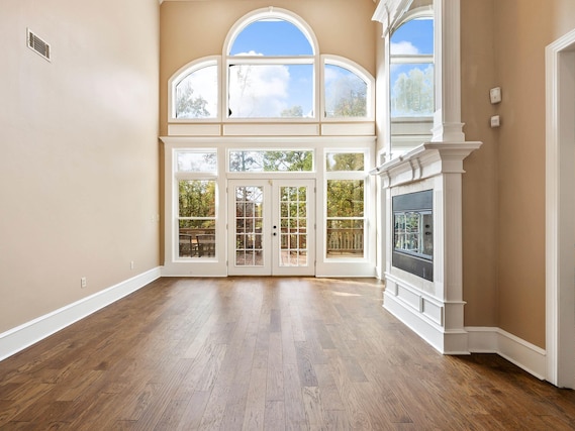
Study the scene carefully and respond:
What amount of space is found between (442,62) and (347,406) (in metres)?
3.00

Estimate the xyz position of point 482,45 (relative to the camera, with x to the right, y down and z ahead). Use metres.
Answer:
(1.77, -1.54, 3.36)

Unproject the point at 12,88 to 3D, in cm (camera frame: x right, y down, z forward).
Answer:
(-251, -116, 322)

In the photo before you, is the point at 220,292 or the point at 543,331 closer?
the point at 543,331

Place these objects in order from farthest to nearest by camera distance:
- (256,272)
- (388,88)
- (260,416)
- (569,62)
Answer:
(256,272)
(388,88)
(569,62)
(260,416)

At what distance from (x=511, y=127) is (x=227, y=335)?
3.22 metres

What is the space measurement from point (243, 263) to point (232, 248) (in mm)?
372

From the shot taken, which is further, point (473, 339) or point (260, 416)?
point (473, 339)

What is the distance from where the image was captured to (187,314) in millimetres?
4458

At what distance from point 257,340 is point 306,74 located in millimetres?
5741

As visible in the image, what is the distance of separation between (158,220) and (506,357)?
6039 mm

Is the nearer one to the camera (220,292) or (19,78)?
(19,78)

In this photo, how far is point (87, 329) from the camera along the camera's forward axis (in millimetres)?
3852

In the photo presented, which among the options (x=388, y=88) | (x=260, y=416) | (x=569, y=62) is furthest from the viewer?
(x=388, y=88)

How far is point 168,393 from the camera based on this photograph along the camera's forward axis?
244 cm

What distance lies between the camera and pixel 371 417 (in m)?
2.19

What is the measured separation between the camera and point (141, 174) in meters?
6.31

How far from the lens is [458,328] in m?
3.27

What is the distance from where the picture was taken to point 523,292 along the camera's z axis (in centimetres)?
298

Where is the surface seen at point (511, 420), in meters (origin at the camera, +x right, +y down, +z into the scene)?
(1.32, 1.21, 2.18)

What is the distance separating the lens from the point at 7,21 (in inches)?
125

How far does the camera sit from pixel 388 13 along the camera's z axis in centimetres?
502

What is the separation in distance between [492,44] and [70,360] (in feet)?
15.2
